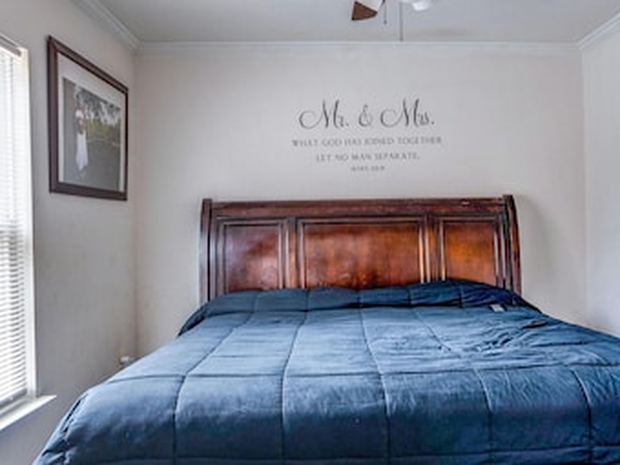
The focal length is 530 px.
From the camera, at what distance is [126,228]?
365 centimetres

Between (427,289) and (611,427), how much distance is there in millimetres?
1786

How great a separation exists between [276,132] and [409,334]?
1944 mm

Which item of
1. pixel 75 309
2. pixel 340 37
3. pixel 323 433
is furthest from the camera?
pixel 340 37

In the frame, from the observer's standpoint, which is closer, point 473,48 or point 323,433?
point 323,433

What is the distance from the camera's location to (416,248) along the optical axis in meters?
3.53

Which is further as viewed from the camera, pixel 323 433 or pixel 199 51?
pixel 199 51

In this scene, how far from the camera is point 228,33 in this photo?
3.58 metres

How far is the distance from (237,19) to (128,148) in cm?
115

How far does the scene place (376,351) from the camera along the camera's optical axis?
2093 mm

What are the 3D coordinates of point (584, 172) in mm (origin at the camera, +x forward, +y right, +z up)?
(3688, 2029, 443)

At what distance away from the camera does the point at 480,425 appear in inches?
62.4

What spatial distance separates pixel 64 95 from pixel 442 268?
243cm

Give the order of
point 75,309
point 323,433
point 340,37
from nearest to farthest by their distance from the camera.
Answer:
1. point 323,433
2. point 75,309
3. point 340,37

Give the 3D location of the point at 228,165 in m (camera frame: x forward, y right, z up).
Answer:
(3.80, -0.55, 0.48)

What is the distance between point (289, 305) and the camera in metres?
3.26

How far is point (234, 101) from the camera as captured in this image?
3795 millimetres

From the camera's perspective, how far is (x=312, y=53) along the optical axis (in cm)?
374

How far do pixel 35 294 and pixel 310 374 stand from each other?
1460mm

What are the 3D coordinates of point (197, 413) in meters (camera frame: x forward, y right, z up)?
(1.62, -0.33, -0.54)

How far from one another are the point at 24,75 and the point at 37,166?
405 millimetres

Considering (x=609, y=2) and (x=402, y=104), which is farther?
(x=402, y=104)

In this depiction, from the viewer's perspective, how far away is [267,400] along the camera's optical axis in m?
1.65
